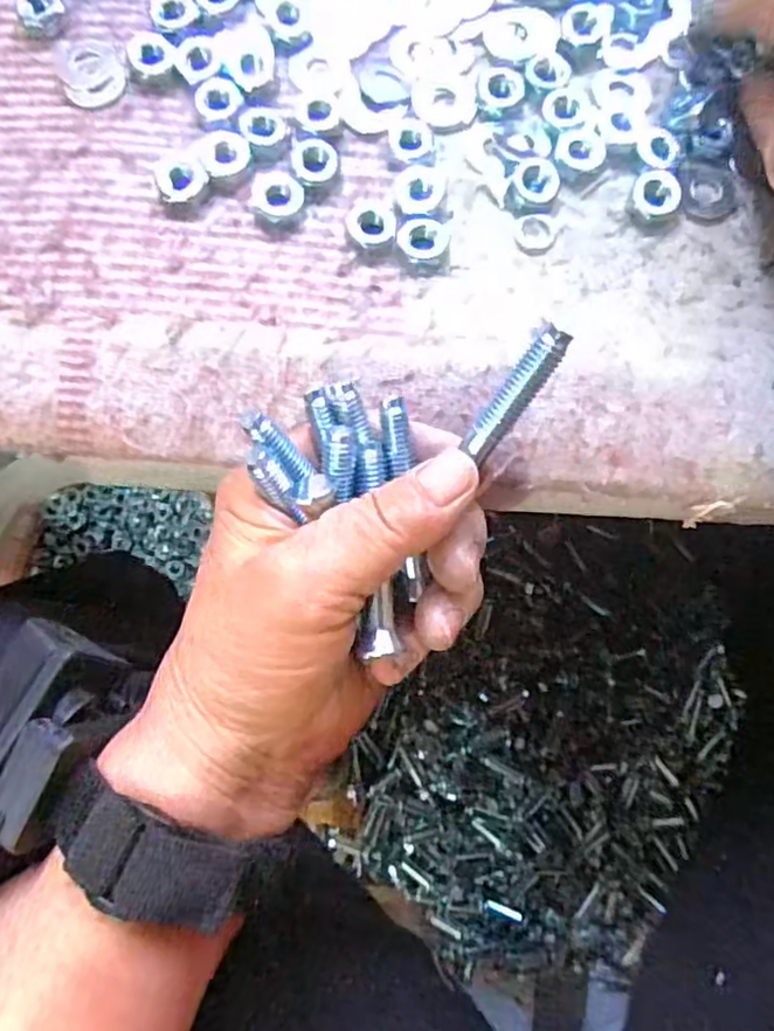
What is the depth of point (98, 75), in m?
0.241
